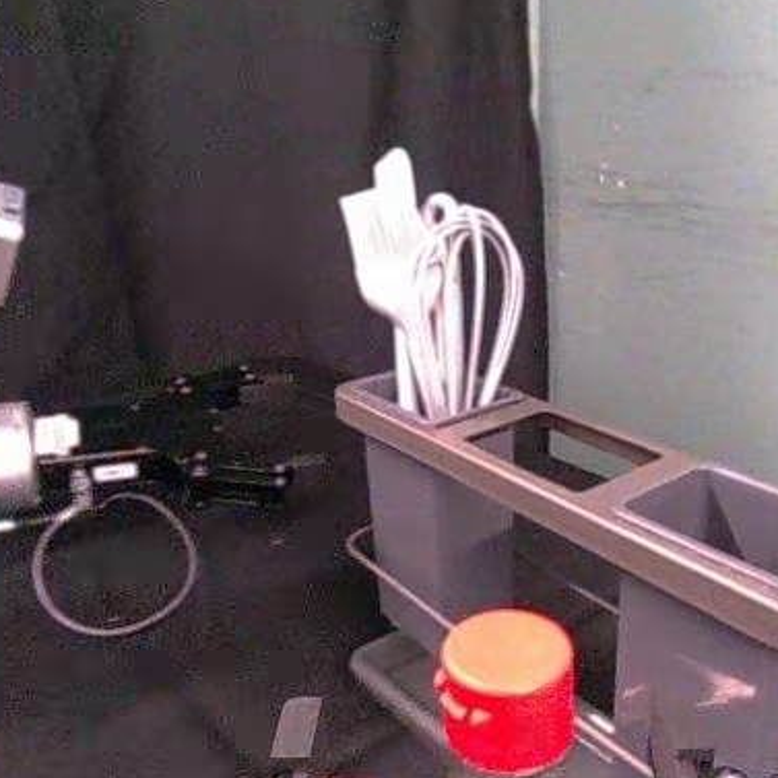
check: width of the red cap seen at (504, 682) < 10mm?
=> no
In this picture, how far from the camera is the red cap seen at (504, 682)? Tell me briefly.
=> The red cap seen at (504, 682) sits 17.0cm from the camera.
